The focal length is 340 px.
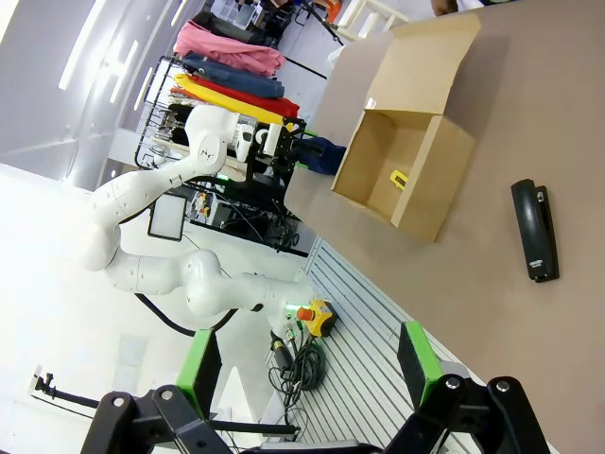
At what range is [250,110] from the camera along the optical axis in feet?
6.222

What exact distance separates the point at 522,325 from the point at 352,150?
45.9 cm

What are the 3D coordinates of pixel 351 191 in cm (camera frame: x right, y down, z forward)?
(10.0, -8.8, 70.2)

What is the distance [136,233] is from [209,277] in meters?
0.444

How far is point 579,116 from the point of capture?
0.317 m

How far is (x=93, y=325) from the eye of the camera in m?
1.469

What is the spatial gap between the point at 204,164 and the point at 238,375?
0.836m

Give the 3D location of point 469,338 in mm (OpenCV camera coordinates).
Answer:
(225, 141, 412)

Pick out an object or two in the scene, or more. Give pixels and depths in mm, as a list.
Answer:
- box (425, 181): 472 mm

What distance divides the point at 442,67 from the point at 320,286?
748 mm

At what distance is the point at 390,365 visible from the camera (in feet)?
2.309

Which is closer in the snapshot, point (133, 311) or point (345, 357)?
point (345, 357)

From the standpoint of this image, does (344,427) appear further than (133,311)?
No

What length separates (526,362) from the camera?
0.324 meters

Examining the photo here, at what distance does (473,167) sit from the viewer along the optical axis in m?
0.478

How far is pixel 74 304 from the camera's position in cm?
144.9

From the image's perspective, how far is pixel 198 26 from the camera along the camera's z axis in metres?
1.818
